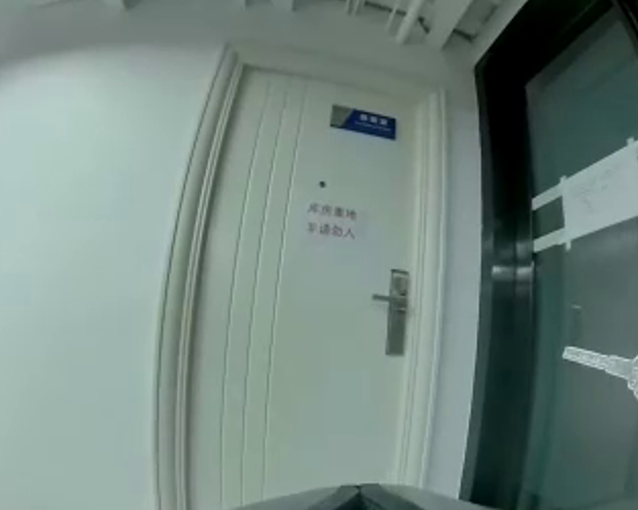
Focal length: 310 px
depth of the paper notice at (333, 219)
122.5 centimeters.
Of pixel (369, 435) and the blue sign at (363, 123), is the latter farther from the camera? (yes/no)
Yes.
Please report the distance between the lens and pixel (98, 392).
94.1 centimeters.
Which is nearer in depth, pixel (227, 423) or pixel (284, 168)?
Pixel (227, 423).
